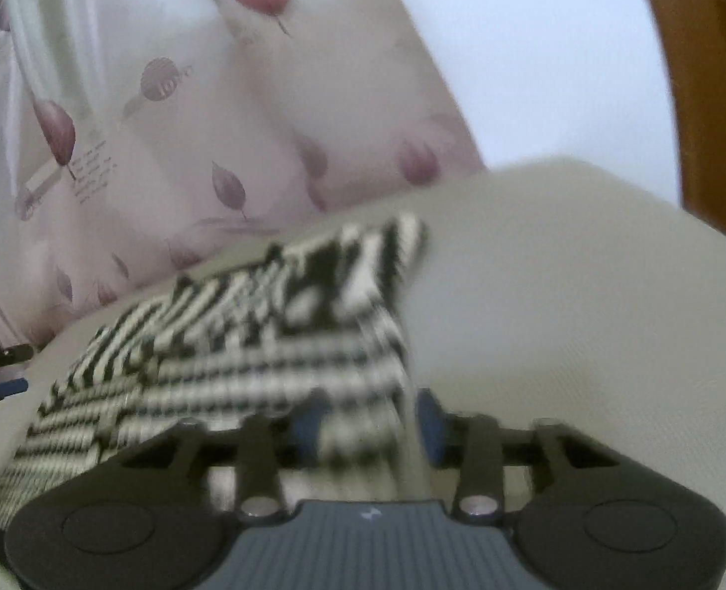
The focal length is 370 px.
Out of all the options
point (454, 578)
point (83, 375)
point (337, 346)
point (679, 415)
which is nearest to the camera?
point (454, 578)

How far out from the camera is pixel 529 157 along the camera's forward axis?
505mm

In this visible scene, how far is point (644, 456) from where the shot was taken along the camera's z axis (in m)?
0.112

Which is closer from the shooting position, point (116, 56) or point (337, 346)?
point (337, 346)

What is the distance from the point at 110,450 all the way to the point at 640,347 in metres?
0.364

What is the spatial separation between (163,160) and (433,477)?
614 mm

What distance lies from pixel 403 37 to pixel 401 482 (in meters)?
0.510

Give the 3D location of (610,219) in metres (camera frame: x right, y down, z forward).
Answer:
(0.224, -0.073, 0.282)

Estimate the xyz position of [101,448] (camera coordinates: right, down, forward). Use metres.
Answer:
(-0.210, 0.118, 0.226)

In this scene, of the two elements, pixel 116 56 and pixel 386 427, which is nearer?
pixel 386 427

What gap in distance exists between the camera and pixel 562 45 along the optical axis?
40.2 centimetres

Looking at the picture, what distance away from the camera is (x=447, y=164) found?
1.704 ft

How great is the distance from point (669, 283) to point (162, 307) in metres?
0.513

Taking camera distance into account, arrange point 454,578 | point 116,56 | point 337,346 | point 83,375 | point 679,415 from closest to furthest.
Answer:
point 454,578 → point 679,415 → point 337,346 → point 83,375 → point 116,56

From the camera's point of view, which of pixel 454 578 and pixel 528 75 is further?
pixel 528 75

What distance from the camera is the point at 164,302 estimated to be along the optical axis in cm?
43.5

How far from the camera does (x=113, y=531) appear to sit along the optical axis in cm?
4.1

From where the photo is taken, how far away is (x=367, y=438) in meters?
0.173

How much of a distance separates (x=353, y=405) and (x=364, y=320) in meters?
0.065

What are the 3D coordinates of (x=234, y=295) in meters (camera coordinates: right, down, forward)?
(-0.132, 0.000, 0.370)

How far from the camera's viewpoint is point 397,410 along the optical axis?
185 mm

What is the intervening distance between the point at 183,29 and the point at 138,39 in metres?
0.088

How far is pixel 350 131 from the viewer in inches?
19.17
